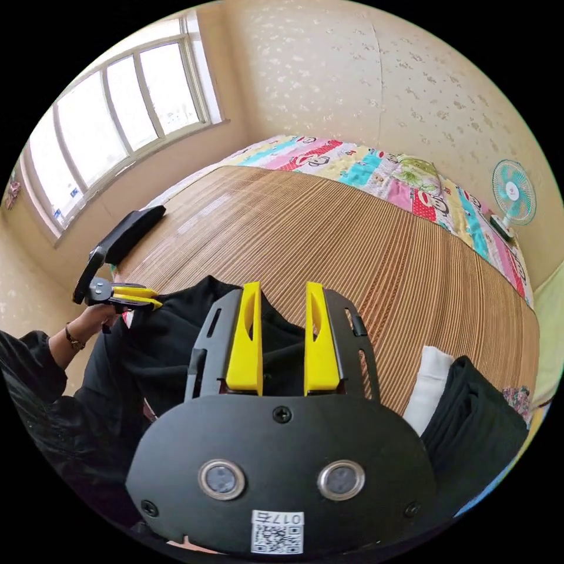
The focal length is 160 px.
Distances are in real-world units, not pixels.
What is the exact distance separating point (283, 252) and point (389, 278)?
0.257m

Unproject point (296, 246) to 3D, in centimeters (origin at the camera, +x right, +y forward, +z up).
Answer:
(3.6, 39.7, 10.1)

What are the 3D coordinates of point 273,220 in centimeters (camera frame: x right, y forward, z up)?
(-2.7, 46.0, 19.9)

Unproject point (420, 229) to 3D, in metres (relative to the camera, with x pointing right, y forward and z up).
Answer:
(0.448, 0.399, 0.188)

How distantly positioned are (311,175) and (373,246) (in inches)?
18.01

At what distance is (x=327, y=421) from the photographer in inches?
1.63

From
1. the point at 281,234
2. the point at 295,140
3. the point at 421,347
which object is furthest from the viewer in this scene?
the point at 295,140

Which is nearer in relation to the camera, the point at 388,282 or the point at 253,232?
the point at 388,282

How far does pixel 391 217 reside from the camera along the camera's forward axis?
1.424ft

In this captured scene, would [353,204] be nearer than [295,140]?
Yes

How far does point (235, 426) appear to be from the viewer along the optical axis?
0.040 meters

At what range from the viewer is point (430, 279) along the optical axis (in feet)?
1.001

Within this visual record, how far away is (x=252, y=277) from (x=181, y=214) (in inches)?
19.18

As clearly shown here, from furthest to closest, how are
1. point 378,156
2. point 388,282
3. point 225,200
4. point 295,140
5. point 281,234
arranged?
point 295,140, point 378,156, point 225,200, point 281,234, point 388,282

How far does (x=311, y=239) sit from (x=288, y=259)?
0.090 metres

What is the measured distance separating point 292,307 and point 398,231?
398 millimetres

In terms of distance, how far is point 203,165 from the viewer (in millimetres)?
1150

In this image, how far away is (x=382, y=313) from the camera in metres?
0.286

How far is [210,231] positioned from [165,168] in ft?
3.886

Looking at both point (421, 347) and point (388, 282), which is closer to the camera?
point (421, 347)

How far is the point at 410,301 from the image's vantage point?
28.8 cm

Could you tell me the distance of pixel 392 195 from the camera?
514mm

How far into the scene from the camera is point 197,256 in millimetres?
415
